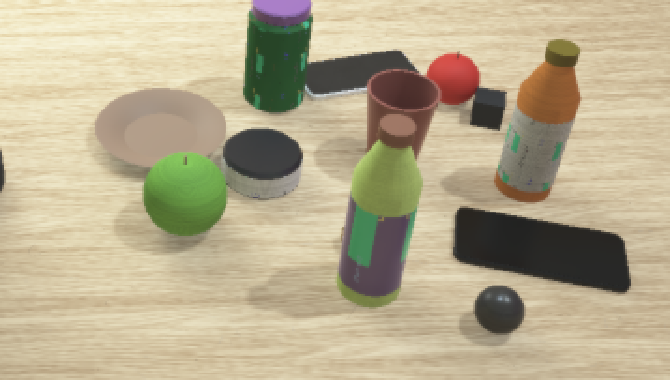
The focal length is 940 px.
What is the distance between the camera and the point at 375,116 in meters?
0.992

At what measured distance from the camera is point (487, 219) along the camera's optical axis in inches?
38.93

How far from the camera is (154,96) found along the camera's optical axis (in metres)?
1.077

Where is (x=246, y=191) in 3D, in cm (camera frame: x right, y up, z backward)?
(-9.2, -0.2, -97.5)

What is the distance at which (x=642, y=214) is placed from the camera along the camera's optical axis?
1.037 meters

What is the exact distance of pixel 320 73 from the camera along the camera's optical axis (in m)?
1.159

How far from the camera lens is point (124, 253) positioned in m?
0.900

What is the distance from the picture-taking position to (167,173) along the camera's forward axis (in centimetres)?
88.5

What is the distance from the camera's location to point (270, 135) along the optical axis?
3.314 ft

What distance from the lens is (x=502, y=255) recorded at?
95.2cm
